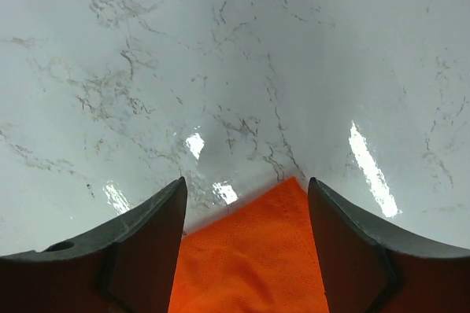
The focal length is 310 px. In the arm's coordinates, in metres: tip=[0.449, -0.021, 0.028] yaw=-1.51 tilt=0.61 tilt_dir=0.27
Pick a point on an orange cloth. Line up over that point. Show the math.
Orange cloth: pixel (247, 274)
Going straight down, the gripper lands at: (250, 176)
Gap right in the image ~ -0.003 m
Gap up in the image ~ -0.061 m
Image right, in the arm's axes = (cos(yaw), sin(yaw)) = (cos(-1.51), sin(-1.51)) = (0.061, -0.998)
Image up, in the arm's axes = (-sin(yaw), cos(yaw)) = (0.998, 0.061)
Move = gap right * image right + gap up * image up = -0.003 * (0.061, -0.998) + (-0.061) * (0.998, 0.061) = (-0.061, -0.001) m
New position = tip + move = (0.449, -0.021) + (-0.061, -0.001) = (0.388, -0.022) m
Distance to move = sqrt((-0.061)**2 + (-0.001)**2) = 0.061 m
Lined up already (within 0.02 m)? 0.061 >= 0.02, so no
